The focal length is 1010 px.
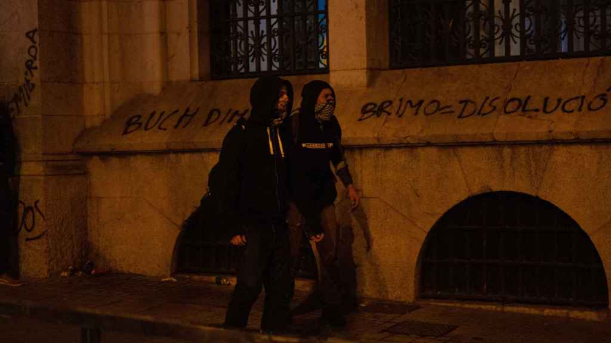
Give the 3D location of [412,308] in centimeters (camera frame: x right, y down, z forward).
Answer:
(90, 116, 852)

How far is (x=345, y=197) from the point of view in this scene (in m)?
9.05

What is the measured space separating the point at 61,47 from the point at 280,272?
513 cm

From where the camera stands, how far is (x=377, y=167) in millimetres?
8867

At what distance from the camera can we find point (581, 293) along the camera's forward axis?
8141 millimetres

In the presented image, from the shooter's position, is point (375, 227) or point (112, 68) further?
point (112, 68)

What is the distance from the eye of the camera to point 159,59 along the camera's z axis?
10906mm

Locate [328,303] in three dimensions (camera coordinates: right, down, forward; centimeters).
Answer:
(17, 100, 762)

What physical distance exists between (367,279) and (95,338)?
15.1 feet

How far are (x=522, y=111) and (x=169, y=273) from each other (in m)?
4.06

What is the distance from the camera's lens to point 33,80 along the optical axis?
1042cm

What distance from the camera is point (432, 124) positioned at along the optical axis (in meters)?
8.62

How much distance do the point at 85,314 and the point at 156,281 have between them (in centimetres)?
577

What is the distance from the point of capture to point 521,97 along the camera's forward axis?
841 centimetres

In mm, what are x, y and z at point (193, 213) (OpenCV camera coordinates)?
(-1121, 419, 10078)

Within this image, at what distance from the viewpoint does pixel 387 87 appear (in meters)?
9.38

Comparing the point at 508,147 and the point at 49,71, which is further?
the point at 49,71

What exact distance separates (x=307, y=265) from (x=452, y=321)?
204cm

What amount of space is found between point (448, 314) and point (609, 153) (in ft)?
5.96

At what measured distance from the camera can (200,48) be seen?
1085 cm

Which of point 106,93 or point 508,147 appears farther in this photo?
point 106,93
